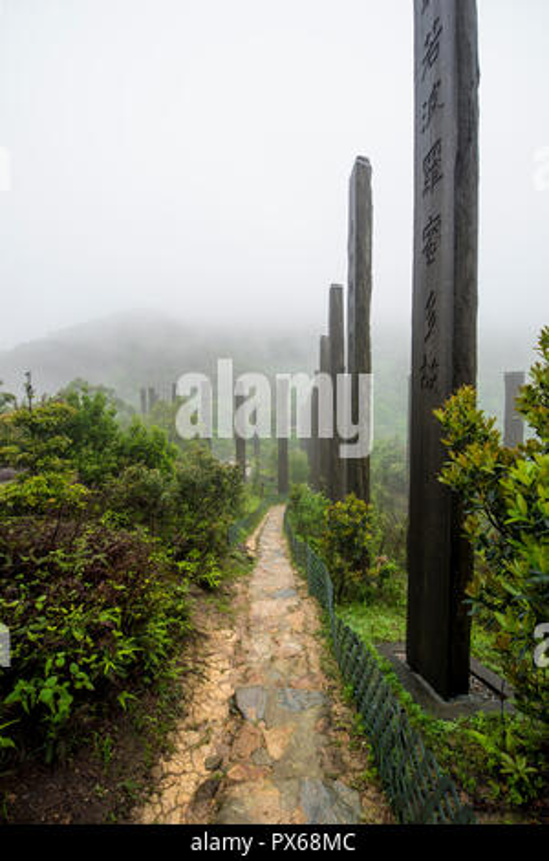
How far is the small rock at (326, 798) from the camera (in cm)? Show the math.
Opposite edges: (300, 801), (359, 802)
Actual size ≈ 36.5 cm
Size in pixels = √((359 - 300)² + (802 - 801)²) = 59 px
Focal length ≈ 350 px
Distance from the camera = focal length × actual size / size in pixels = 350 × 36.5 / 59 = 216.5 cm
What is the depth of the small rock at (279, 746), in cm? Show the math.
Opposite edges: (277, 728), (277, 760)
Actual size ≈ 25.1 cm
Size in pixels = 760 - 728 = 32 px
Distance from the camera = focal length × actual size / size in pixels = 350 × 25.1 / 32 = 274.5 cm
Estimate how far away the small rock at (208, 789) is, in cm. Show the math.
Opposite edges: (197, 799), (219, 778)
Actual size ≈ 20.0 cm
Size in pixels = √((219 - 197)² + (799 - 778)²) = 30 px
Distance from the camera = focal length × actual size / size in pixels = 350 × 20.0 / 30 = 233.3 cm
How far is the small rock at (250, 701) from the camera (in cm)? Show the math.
Opposite edges: (250, 685), (250, 721)
Actual size ≈ 32.0 cm
Size in pixels = 721 - 685 = 36 px
Distance from the camera = focal length × actual size / size in pixels = 350 × 32.0 / 36 = 311.1 cm
